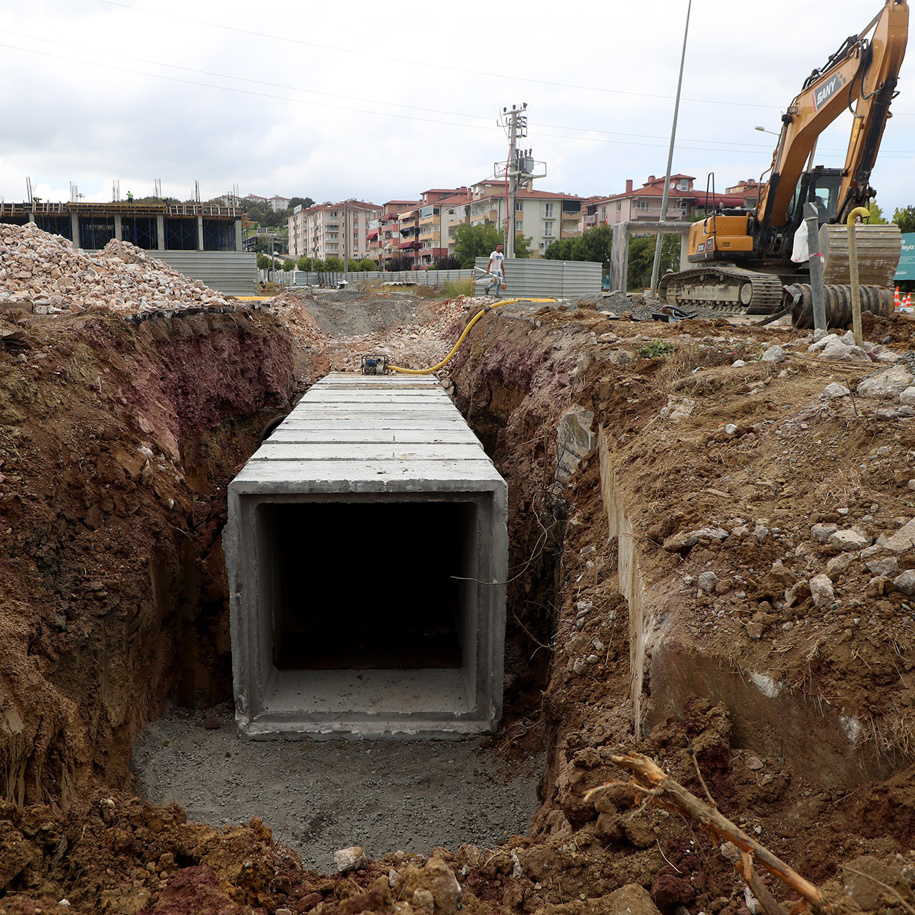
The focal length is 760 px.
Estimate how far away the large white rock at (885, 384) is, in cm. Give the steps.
Endpoints: (859, 396), (908, 372)
True size ≈ 34.8 cm
Size in pixels = √((908 - 859)² + (396 - 372)²) = 55 px
Depth = focal length · true size / size in pixels = 760 · 34.8 / 55 = 480.9 cm
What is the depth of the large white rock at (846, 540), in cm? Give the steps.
Endpoints: (829, 542), (867, 539)
True size ≈ 18.1 cm
Size in pixels = √((867 - 829)² + (542 - 539)²) = 38 px
Depth = focal length · true size / size in pixels = 760 · 18.1 / 38 = 362.0 cm
